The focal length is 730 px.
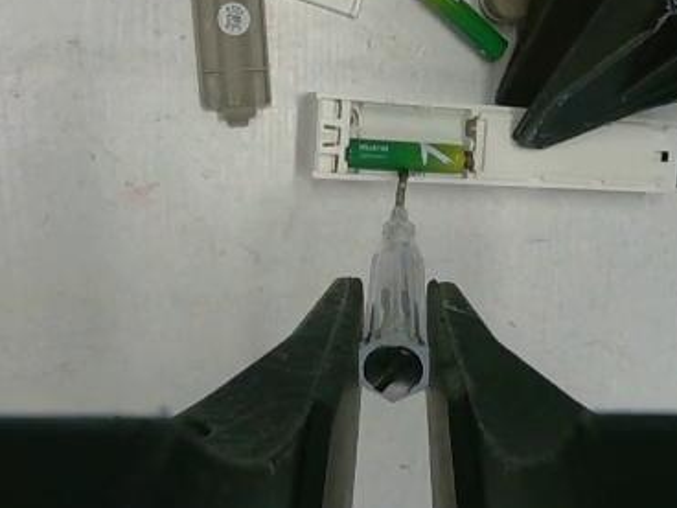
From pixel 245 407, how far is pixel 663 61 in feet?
0.63

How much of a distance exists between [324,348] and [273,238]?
0.16 meters

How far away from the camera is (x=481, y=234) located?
11.21 inches

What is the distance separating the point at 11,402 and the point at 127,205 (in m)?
0.08

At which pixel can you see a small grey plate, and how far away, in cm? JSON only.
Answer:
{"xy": [229, 24], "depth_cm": 24.7}

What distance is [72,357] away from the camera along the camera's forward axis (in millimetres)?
259

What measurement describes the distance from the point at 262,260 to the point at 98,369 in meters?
0.07

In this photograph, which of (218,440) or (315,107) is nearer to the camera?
(218,440)

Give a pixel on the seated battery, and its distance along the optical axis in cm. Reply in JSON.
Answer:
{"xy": [409, 153], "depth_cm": 24.4}

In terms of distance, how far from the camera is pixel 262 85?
254 mm

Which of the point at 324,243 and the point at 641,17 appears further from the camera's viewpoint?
the point at 324,243

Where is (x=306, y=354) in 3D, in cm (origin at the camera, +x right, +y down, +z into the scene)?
(-0.4, 1.4, 10.3)

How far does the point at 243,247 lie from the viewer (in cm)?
26.5

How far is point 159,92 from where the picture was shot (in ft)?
0.82

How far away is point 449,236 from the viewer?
0.28 meters

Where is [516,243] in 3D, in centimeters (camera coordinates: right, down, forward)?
(7.2, -0.4, 28.9)

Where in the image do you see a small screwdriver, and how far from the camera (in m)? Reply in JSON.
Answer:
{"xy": [396, 264], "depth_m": 0.144}

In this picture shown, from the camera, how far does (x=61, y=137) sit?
0.803 ft

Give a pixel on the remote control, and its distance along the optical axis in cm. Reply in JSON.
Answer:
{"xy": [560, 159], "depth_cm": 26.2}

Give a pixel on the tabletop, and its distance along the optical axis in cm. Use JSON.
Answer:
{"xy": [43, 284], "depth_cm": 25.2}

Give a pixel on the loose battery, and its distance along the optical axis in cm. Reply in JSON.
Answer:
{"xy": [458, 15], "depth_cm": 25.9}

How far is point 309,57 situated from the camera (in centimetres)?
25.8

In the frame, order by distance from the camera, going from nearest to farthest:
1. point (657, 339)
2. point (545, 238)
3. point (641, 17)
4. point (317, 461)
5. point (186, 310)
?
1. point (317, 461)
2. point (641, 17)
3. point (186, 310)
4. point (545, 238)
5. point (657, 339)
